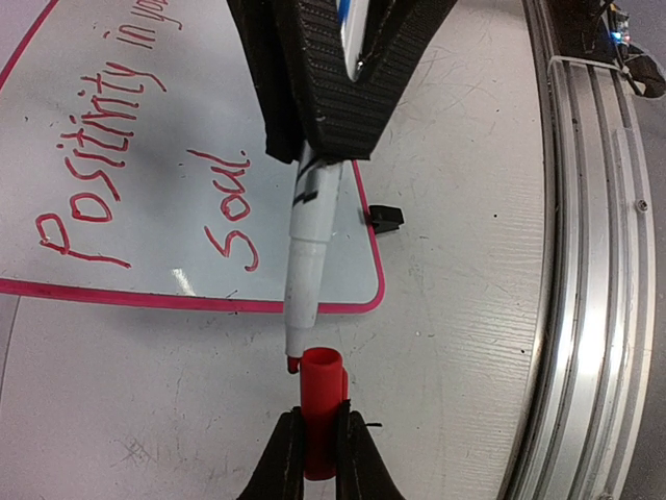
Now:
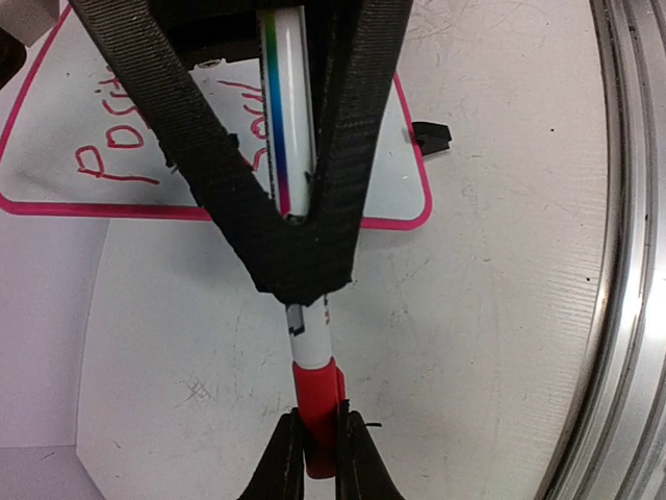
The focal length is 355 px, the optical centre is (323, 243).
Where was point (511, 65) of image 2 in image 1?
[461, 149]
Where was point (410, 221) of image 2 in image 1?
[365, 304]
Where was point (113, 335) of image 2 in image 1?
[36, 383]
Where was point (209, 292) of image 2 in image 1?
[145, 350]
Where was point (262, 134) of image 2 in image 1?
[232, 216]
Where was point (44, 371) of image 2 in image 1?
out of view
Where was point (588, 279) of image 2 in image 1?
[523, 351]
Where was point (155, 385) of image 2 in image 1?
[87, 442]
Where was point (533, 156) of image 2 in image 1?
[476, 240]
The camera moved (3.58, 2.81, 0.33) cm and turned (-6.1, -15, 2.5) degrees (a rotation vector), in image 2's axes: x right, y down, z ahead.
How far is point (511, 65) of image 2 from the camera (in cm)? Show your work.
Match in image 1: (461, 149)
Lens distortion: too large to triangulate
Depth by eye ≈ 24.6 cm
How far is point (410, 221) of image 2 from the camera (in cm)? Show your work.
Match in image 1: (365, 304)
Lens distortion: small
With the camera's turn undone = (365, 304) rotated by (6.1, 15, -2.5) degrees = (465, 264)
Disparity in x = 465 - 410 = 55 px
Pixels from centre = 465 - 323 = 142 px
Depth = (focal length * move right - pixels from centre * move ahead) / disparity = (355 * 3.58 - 142 * 0.33) / 55 = (1270.9 - 46.86) / 55 = 1224.04 / 55 = 22.3 cm
